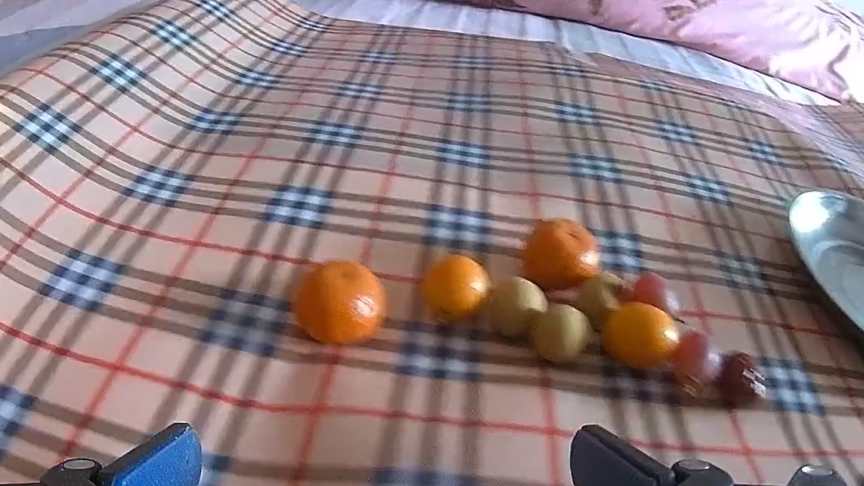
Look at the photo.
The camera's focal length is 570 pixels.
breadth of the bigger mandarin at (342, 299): 4.4 centimetres
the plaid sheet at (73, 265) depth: 28.8 centimetres
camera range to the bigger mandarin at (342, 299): 26.2 centimetres
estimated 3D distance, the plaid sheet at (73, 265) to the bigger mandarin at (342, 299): 16.0 centimetres
